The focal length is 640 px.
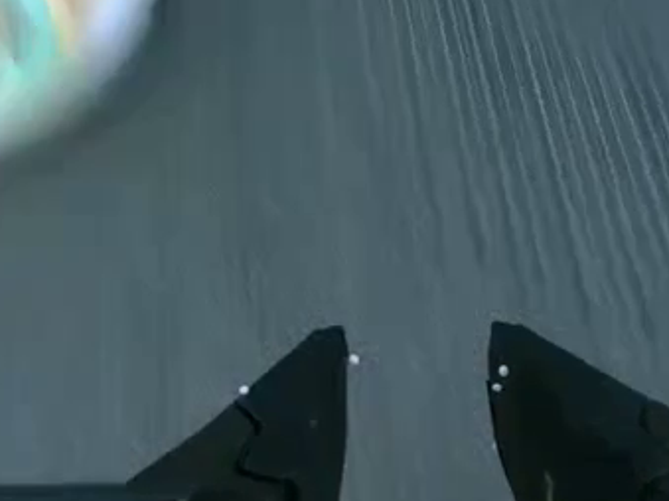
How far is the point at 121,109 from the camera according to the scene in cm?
31.4

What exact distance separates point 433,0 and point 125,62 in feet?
0.519

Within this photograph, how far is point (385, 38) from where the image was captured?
30.8 cm

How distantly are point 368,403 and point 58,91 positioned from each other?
20.0 centimetres

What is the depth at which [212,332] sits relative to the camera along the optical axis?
26.8 centimetres

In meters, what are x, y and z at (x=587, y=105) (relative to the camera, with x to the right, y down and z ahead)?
(0.114, -0.065, 0.281)

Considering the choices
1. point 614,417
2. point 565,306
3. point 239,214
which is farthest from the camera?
point 239,214

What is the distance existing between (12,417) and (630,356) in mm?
249

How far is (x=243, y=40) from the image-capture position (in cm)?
31.9

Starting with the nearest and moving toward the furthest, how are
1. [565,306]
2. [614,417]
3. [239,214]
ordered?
[614,417] → [565,306] → [239,214]

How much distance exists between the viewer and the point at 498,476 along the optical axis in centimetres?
23.6

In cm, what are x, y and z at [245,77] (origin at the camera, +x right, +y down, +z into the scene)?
(-4.3, -8.4, 31.1)

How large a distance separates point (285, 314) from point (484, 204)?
3.79 inches

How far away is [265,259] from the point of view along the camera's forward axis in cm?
27.5

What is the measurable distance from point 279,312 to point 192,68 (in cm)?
13.6

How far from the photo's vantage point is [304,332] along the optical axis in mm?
262

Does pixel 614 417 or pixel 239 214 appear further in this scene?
pixel 239 214

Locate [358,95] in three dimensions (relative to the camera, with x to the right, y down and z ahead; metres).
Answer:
(0.011, -0.073, 0.298)

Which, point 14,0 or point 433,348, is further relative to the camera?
point 14,0

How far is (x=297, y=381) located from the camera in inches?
3.23

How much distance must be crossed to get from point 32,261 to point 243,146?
108 mm

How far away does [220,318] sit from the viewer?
10.61 inches

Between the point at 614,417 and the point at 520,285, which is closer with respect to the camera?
the point at 614,417
